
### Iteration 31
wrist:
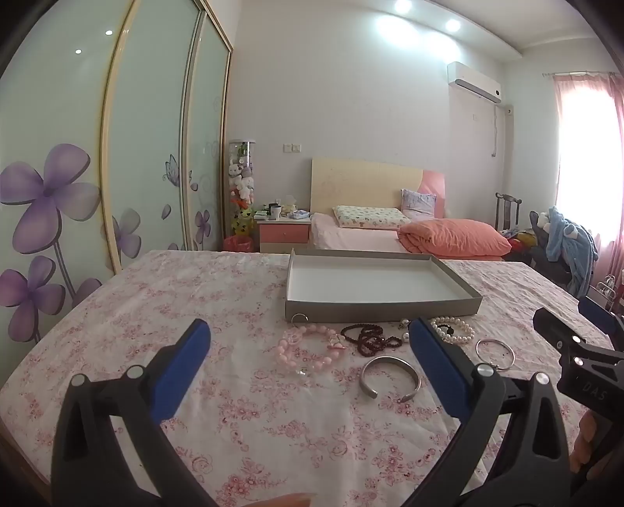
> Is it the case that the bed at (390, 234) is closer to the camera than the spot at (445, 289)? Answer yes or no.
No
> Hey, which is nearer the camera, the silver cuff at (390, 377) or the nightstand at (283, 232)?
silver cuff
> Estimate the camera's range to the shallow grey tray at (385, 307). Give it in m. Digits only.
0.31

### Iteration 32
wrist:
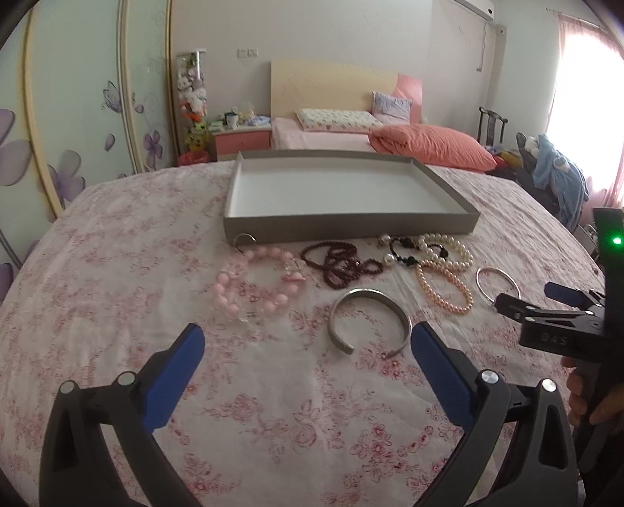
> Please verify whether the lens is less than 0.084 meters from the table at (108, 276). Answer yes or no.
No
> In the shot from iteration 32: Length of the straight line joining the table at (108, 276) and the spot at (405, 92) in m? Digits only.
2.63

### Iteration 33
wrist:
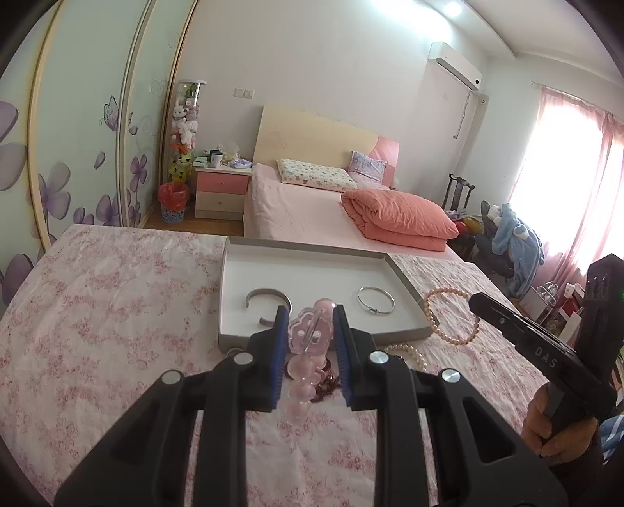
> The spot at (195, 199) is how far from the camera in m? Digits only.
1.92
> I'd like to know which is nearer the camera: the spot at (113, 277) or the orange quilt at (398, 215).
spot at (113, 277)
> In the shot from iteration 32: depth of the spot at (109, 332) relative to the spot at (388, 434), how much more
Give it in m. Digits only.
0.03

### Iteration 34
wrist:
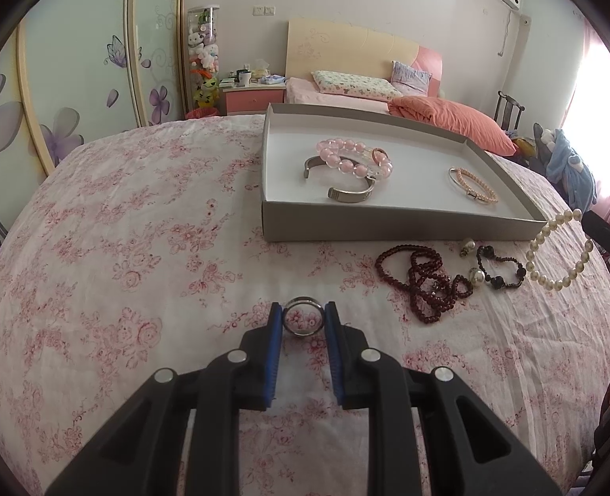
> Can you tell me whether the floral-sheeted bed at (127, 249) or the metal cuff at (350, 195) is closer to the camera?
floral-sheeted bed
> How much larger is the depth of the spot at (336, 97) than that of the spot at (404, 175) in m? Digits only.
1.15
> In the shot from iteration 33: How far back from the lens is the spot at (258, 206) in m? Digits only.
1.43
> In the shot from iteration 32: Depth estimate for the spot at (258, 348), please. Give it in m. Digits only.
0.17

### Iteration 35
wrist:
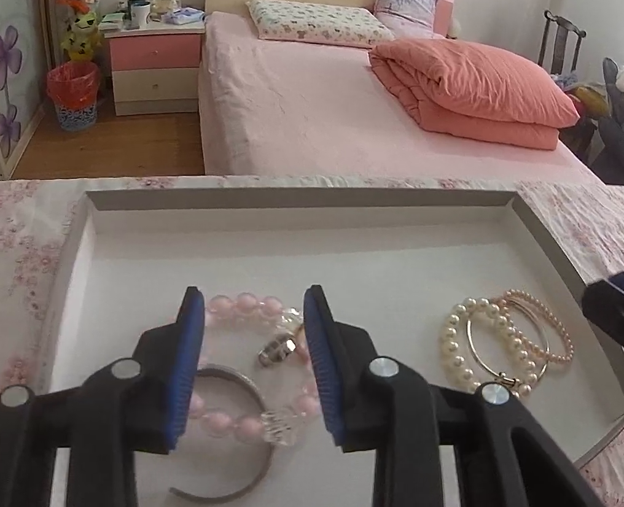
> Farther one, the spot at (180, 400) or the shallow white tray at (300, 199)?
shallow white tray at (300, 199)
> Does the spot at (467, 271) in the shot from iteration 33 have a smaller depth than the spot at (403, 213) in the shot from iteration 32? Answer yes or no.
No

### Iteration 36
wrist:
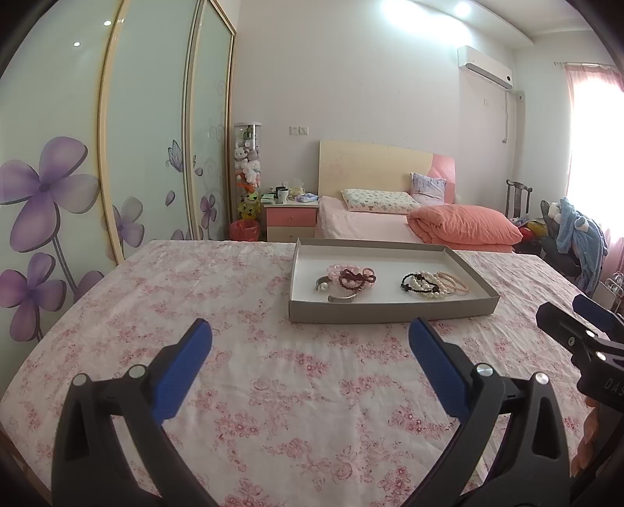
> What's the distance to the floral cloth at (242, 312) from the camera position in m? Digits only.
0.31
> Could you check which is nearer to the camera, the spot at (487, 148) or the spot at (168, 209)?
spot at (168, 209)
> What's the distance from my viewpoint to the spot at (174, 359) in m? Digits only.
0.07
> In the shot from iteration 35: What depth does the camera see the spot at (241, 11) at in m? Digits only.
1.63
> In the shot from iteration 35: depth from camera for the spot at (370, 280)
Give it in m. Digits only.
0.23
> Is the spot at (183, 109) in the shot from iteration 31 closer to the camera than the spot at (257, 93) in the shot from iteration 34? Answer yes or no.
Yes
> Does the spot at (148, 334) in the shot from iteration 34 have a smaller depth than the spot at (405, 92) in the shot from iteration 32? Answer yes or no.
Yes
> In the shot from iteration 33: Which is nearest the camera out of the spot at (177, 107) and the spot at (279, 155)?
spot at (177, 107)
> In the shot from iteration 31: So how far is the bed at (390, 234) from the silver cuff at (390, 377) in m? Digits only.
1.72
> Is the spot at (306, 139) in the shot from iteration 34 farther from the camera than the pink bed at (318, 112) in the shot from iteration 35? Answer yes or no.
No
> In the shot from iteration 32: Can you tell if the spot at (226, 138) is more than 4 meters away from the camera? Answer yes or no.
No
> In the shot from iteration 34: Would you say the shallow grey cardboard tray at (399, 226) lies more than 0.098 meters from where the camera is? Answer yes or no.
Yes
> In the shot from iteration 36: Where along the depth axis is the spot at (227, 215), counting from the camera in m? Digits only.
2.26
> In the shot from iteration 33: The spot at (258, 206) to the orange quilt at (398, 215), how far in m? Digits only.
0.84
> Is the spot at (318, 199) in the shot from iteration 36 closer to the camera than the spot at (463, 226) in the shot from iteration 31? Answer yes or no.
No
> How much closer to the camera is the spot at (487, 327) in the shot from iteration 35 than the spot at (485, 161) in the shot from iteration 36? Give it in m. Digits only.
1.96
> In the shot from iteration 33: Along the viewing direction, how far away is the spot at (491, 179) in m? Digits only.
2.24
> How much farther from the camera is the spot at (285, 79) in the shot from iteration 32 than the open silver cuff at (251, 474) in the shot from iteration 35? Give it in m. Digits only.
1.59
